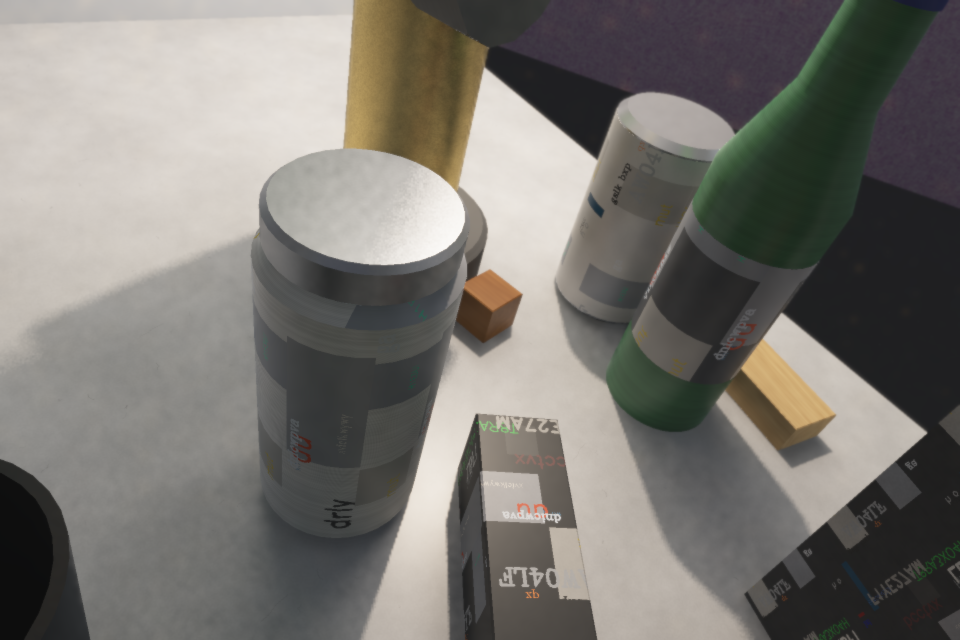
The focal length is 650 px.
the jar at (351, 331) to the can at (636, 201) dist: 209mm
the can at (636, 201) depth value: 341mm
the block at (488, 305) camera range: 352mm
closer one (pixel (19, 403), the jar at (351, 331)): the jar at (351, 331)
